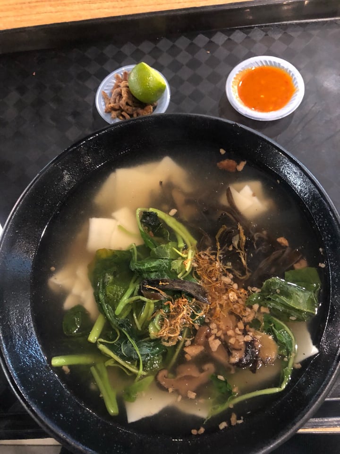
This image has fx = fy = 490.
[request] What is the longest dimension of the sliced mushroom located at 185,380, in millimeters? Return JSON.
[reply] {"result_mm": 38}
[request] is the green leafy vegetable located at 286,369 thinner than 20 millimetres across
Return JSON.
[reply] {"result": false}
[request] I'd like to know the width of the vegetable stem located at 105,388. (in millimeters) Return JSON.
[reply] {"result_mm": 8}
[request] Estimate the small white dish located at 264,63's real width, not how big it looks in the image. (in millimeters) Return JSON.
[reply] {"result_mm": 66}
